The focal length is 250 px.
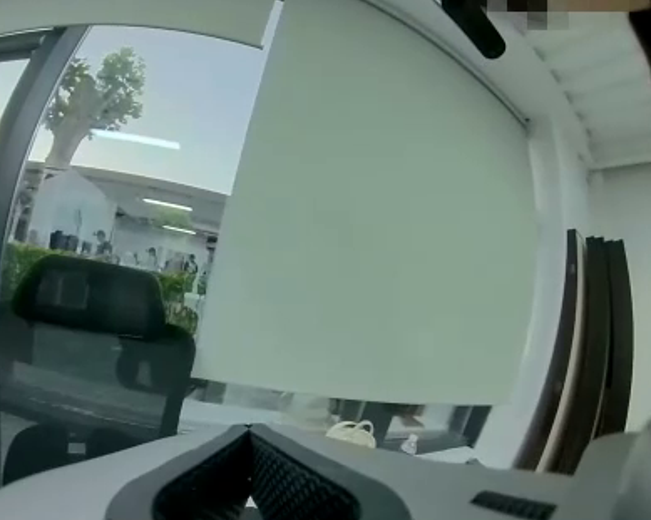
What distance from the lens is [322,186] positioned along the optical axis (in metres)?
0.842

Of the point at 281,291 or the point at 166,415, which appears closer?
the point at 166,415

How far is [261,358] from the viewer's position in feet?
2.349

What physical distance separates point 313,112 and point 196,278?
688 millimetres

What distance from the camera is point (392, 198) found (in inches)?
38.16

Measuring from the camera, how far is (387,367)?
0.927m

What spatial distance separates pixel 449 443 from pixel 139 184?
206.0cm

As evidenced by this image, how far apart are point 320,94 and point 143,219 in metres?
0.751

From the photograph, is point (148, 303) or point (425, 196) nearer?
point (148, 303)

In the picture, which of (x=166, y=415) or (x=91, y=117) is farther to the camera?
(x=91, y=117)

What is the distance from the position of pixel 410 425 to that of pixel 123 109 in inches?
80.54

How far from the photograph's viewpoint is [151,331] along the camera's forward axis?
48.2 centimetres

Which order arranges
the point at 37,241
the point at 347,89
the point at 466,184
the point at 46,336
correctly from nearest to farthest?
the point at 46,336 → the point at 37,241 → the point at 347,89 → the point at 466,184

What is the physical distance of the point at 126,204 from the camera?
2.035 feet

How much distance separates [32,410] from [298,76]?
4.118 ft

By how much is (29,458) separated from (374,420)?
4.055ft

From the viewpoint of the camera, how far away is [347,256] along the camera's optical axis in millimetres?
866

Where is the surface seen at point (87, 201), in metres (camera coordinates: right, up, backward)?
(-0.717, 0.223, -0.568)

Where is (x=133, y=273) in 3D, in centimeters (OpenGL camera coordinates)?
(-45.7, -1.9, -49.2)

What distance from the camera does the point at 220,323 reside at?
2.194ft

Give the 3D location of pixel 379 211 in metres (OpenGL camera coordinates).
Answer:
(0.191, 0.172, -0.936)

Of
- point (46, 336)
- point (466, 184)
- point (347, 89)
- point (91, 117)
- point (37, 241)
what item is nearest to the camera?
point (46, 336)

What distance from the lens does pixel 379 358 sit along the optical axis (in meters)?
0.909
